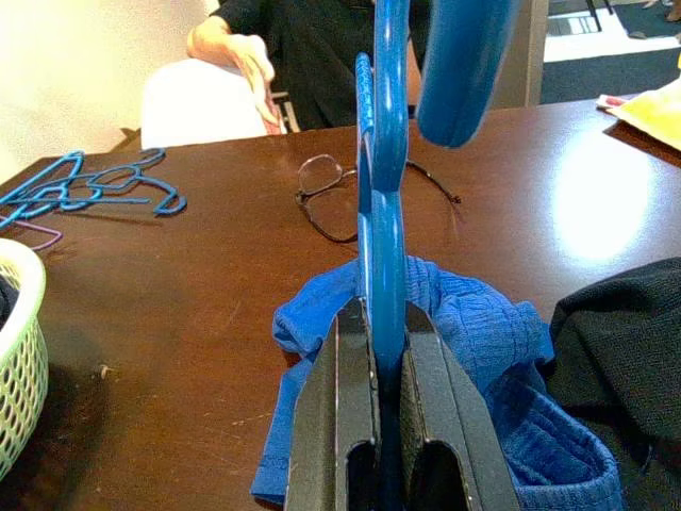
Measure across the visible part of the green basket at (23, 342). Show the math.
True size ≈ 14.9 cm
Opposite edges: (23, 246), (23, 446)
Size in the image = 446 − 246 = 200 px
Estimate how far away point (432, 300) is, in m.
0.252
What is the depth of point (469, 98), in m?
0.066
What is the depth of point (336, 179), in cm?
51.5
